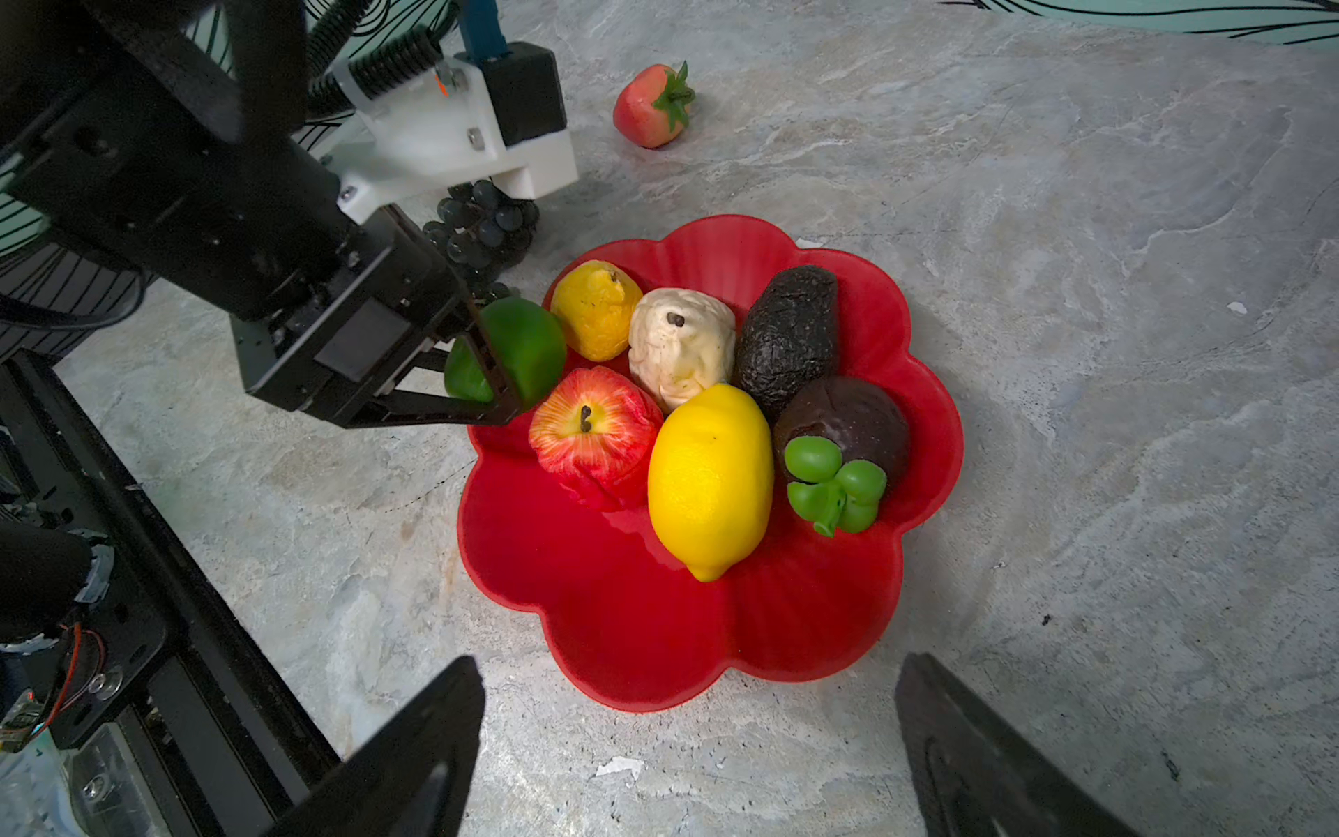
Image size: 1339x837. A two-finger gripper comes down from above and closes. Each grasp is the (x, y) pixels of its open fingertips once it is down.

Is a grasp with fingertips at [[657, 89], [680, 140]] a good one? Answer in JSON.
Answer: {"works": true}

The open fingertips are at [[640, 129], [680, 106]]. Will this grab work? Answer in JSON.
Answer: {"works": false, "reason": "too_narrow"}

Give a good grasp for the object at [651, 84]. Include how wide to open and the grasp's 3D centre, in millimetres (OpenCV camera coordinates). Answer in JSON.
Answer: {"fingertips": [[609, 112], [697, 120]], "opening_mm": 88, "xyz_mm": [-26, -246, 416]}

